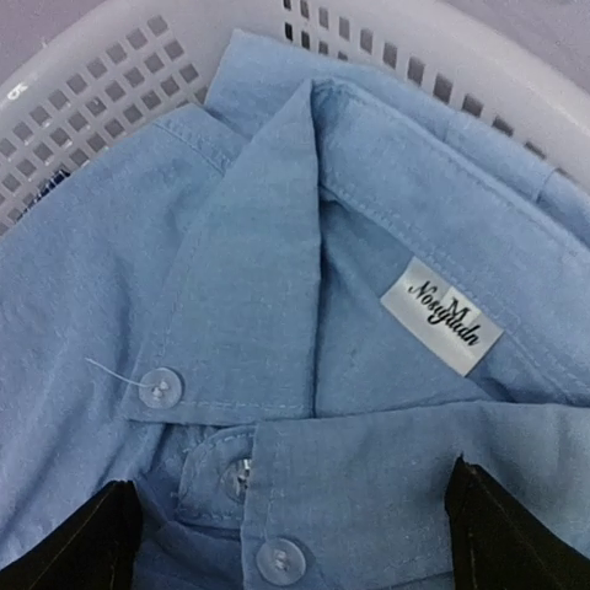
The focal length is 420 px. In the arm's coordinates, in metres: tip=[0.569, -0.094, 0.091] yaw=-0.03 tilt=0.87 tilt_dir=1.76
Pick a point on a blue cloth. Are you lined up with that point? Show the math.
Blue cloth: at (229, 248)
Where the gripper would land if lowered straight down: (284, 506)
Error right in the picture: about -0.014 m
Error up in the picture: about 0.070 m
Picture right, in the arm's axes = (cos(yaw), sin(yaw)) = (cos(-0.03), sin(-0.03)) = (1.000, -0.030)
Picture up, in the arm's axes = (-sin(yaw), cos(yaw)) = (0.030, 1.000)
Move = error right * picture right + error up * picture up = -0.014 * (1.000, -0.030) + 0.070 * (0.030, 1.000) = (-0.012, 0.070) m
Target = tip + move = (0.569, -0.094) + (-0.012, 0.070) = (0.557, -0.024) m
Distance to move = sqrt((-0.012)^2 + 0.070^2) = 0.071 m
Lined up (within 0.02 m)? 0.071 >= 0.02, so no
